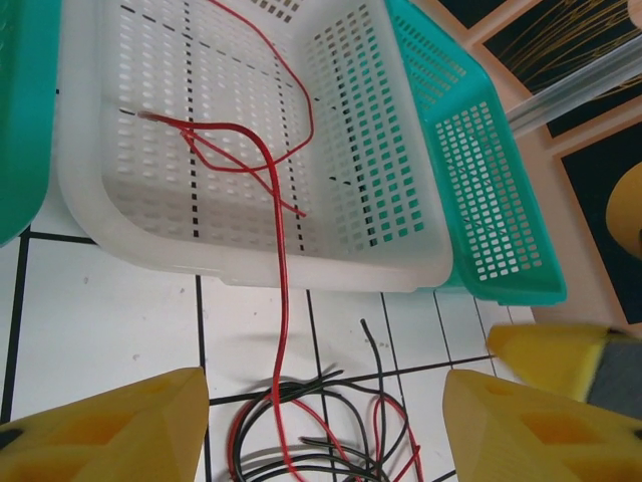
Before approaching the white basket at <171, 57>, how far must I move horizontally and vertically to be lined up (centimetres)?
12.3cm left, 6.5cm up
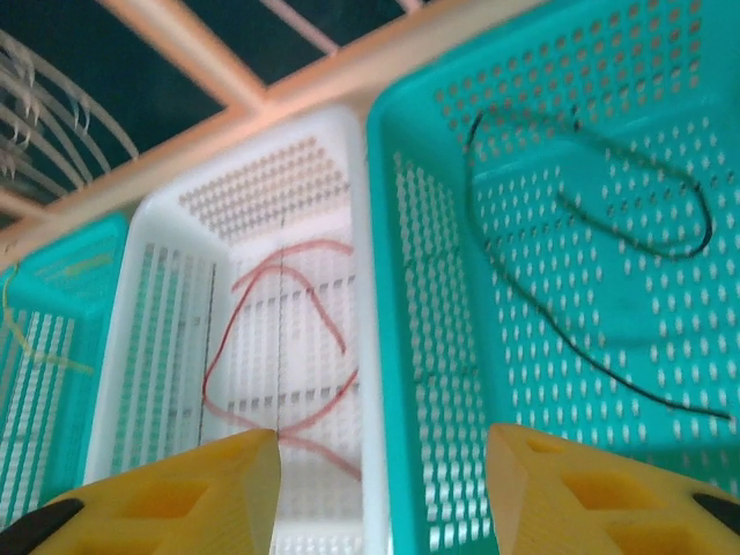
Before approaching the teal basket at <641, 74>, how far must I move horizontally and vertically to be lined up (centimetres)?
18.3cm right, 6.2cm up
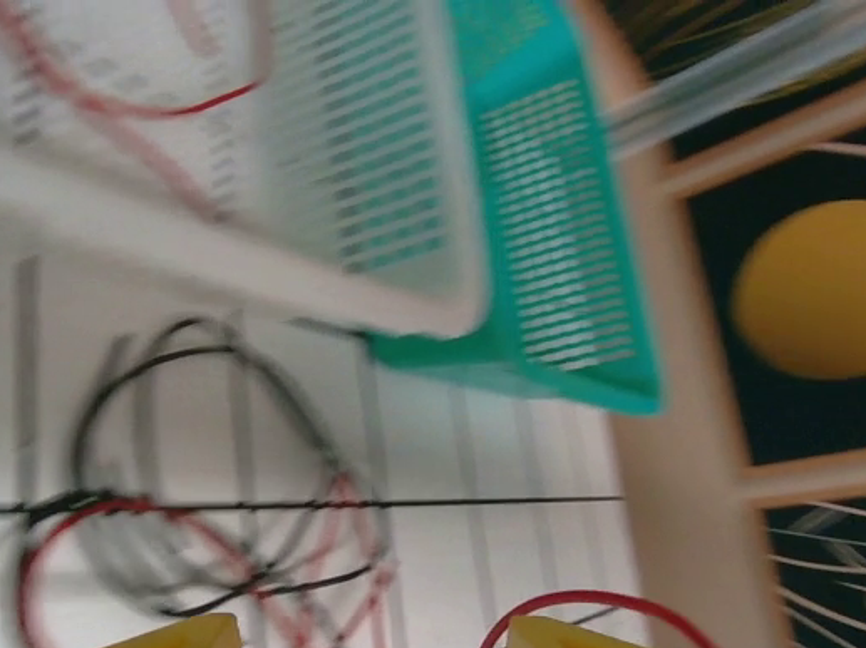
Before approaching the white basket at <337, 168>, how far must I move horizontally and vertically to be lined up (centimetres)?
1.6cm left, 3.0cm up
